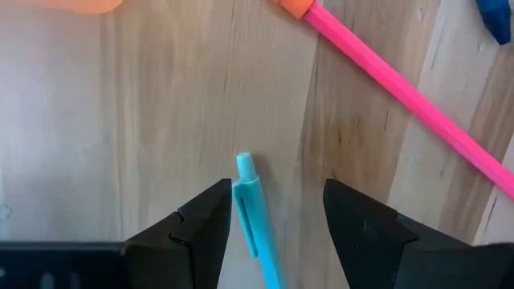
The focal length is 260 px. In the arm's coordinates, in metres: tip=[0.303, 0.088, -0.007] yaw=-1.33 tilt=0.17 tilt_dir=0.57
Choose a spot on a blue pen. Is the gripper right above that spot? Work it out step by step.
Blue pen: pixel (246, 188)
Spot straight below the gripper: (282, 186)
Error right in the image ~ -0.015 m
Error up in the image ~ 0.001 m
Image right, in the arm's axes = (cos(yaw), sin(yaw)) = (cos(-1.33), sin(-1.33)) = (0.238, -0.971)
Image up, in the arm's axes = (-sin(yaw), cos(yaw)) = (0.971, 0.238)
Move = error right * image right + error up * image up = -0.015 * (0.238, -0.971) + 0.001 * (0.971, 0.238) = (-0.003, 0.015) m
New position = tip + move = (0.303, 0.088) + (-0.003, 0.015) = (0.300, 0.103) m
Length of the move = sqrt((-0.003)**2 + 0.015**2) = 0.015 m
Lined up (within 0.02 m)? 0.015 < 0.02, so yes
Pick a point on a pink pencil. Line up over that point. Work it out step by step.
Pink pencil: pixel (455, 136)
Spot straight below the gripper: (282, 186)
Error right in the image ~ 0.070 m
Error up in the image ~ 0.023 m
Image right, in the arm's axes = (cos(yaw), sin(yaw)) = (cos(-1.33), sin(-1.33)) = (0.238, -0.971)
Image up, in the arm's axes = (-sin(yaw), cos(yaw)) = (0.971, 0.238)
Move = error right * image right + error up * image up = 0.070 * (0.238, -0.971) + 0.023 * (0.971, 0.238) = (0.039, -0.062) m
New position = tip + move = (0.303, 0.088) + (0.039, -0.062) = (0.342, 0.026) m
Length of the move = sqrt(0.039**2 + (-0.062)**2) = 0.073 m
Already lined up (within 0.02 m)? 0.073 >= 0.02, so no
